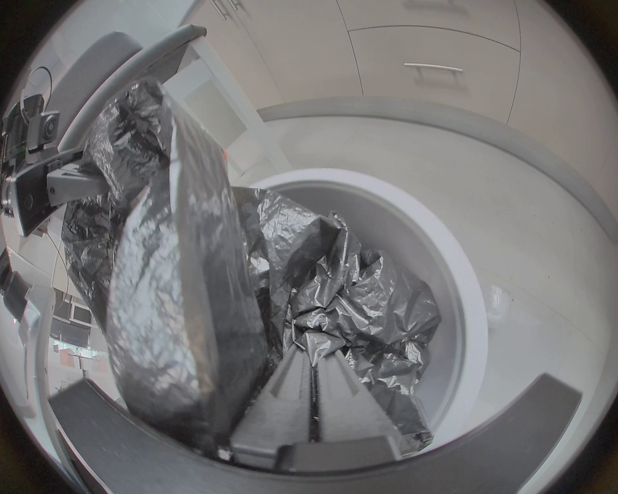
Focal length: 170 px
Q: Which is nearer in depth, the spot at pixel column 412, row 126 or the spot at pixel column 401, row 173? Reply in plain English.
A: Between the spot at pixel column 412, row 126 and the spot at pixel column 401, row 173, the one that comes first in depth is the spot at pixel column 401, row 173.
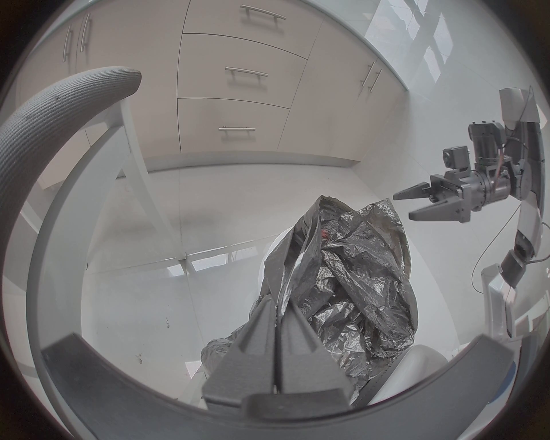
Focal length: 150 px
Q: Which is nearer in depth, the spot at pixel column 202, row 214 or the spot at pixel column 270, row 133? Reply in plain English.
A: Between the spot at pixel column 202, row 214 and the spot at pixel column 270, row 133, the one that comes first in depth is the spot at pixel column 202, row 214.
